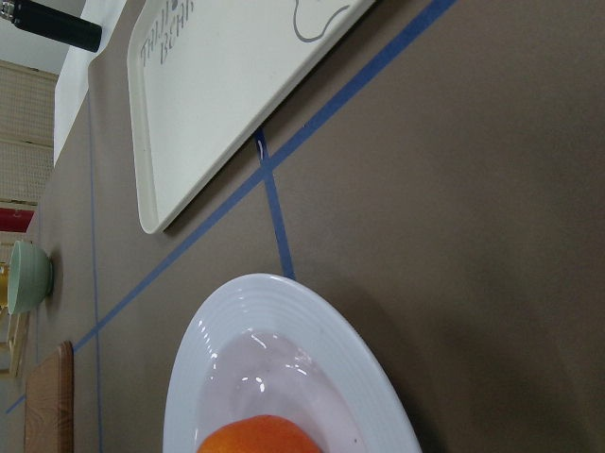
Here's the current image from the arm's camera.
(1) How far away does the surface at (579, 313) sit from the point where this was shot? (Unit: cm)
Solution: Somewhere near 14.8 centimeters.
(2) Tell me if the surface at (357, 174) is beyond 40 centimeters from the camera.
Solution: No
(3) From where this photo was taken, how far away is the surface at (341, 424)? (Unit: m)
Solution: The surface at (341, 424) sits about 0.215 meters away.
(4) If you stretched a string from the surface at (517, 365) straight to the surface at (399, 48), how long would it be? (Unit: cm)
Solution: Best guess: 15.4 centimeters.
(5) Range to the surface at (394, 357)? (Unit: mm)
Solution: 206 millimeters from the camera.
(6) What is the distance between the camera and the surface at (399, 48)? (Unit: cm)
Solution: The camera is 21.7 centimeters from the surface at (399, 48).
